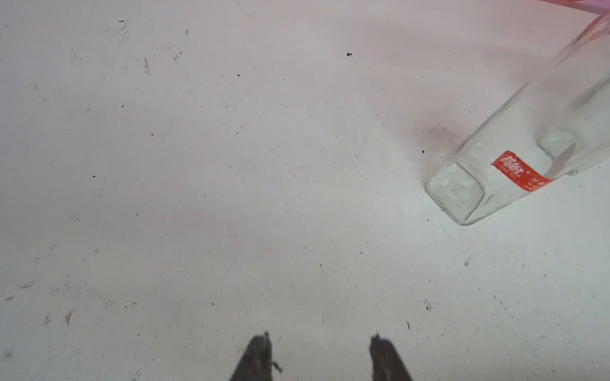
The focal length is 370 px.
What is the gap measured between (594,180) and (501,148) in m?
0.216

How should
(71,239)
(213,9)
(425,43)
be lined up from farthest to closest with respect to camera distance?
(425,43) → (213,9) → (71,239)

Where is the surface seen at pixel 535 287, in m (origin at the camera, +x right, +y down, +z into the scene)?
(0.203, 0.078, 0.331)

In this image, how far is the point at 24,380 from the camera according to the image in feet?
0.798

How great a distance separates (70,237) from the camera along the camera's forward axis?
0.274m

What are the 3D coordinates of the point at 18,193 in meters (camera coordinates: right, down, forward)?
(-0.207, 0.000, 0.278)

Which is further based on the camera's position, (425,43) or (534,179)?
(425,43)

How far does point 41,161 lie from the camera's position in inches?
11.34

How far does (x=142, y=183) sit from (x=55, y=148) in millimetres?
71

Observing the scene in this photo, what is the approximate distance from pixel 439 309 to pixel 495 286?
0.192 feet

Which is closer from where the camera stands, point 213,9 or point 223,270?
point 223,270

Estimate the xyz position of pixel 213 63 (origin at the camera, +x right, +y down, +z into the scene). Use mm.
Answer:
(-87, -115, 349)

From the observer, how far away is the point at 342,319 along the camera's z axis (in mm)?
291

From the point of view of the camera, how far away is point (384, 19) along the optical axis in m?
0.416

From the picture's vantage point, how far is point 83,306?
0.859 feet

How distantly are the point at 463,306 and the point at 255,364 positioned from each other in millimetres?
271

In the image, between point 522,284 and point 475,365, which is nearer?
point 475,365

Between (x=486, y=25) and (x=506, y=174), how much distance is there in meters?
0.277

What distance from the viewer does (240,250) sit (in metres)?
0.294

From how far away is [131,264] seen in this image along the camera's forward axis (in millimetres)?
276

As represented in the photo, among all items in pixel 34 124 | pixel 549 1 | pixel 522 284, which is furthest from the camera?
pixel 549 1

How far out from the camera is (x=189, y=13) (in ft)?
1.199
